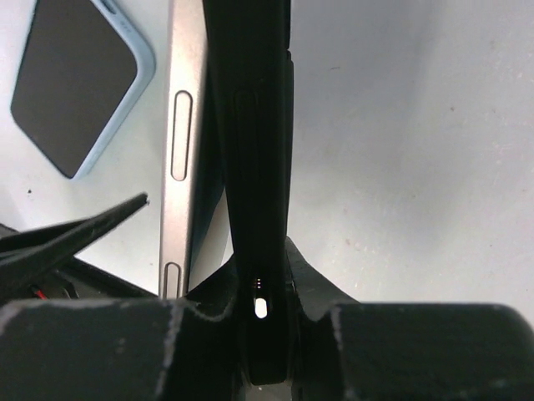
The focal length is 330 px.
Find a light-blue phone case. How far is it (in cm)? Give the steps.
Position in the image: (79, 79)
Edges: (25, 44), (128, 114)
Span in pixels = √((128 − 25)² + (114 − 44)²) = 125 px
True span ≈ 8.5 cm
Depth = focal length × true span ÷ span in pixels = 330 × 8.5 ÷ 125 = 22.4 cm
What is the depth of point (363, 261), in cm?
19.5
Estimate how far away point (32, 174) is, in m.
0.315
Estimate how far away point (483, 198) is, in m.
0.148
